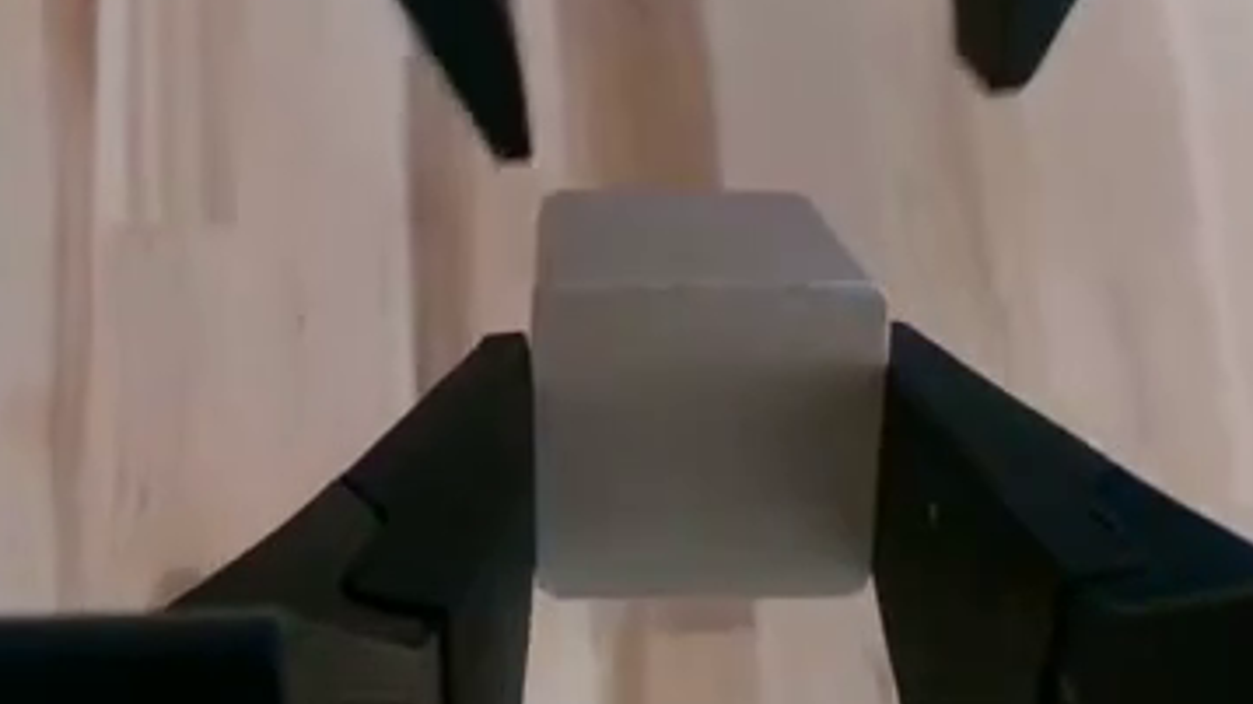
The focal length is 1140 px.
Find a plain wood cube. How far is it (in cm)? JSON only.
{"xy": [708, 302], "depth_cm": 9.7}
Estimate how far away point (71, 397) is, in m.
0.308
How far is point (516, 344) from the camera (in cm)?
10.3
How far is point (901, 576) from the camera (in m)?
0.088
